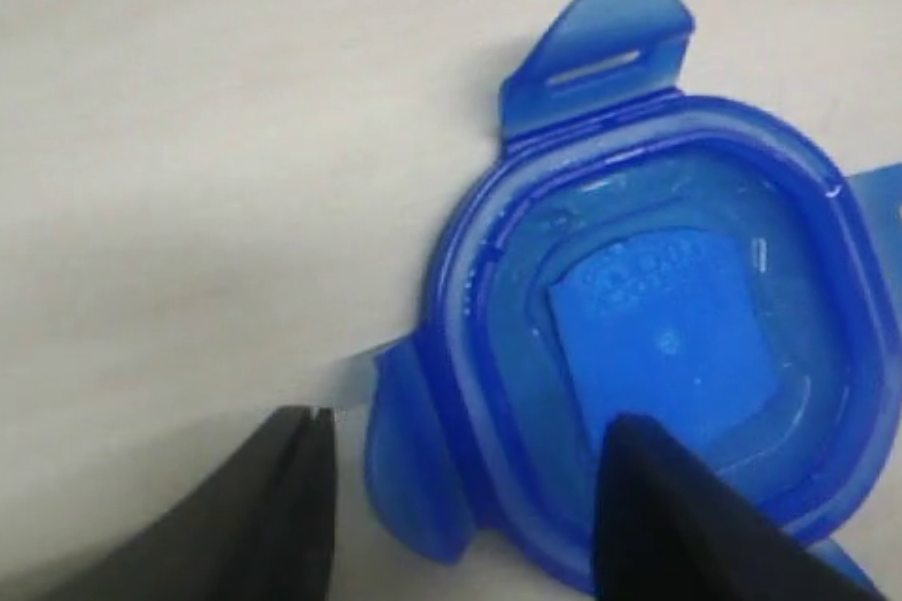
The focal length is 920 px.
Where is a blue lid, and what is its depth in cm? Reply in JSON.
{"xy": [660, 256], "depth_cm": 16.1}
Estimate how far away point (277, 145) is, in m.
0.15
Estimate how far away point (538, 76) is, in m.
0.15
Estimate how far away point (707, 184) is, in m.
0.16
